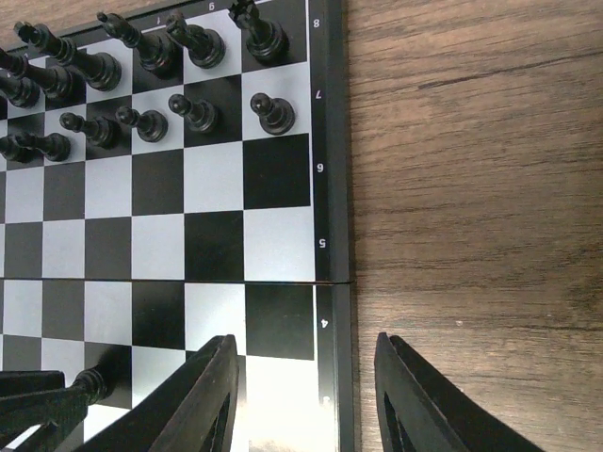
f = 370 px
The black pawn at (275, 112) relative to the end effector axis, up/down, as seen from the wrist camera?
I'd say 0.050 m up.

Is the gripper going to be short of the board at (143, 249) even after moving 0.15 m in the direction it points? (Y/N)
N

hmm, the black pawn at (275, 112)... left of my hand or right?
Left, no doubt.

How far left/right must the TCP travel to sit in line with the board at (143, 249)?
0.081 m left, roughly.

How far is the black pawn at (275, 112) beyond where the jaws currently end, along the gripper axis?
The black pawn at (275, 112) is 0.086 m ahead.

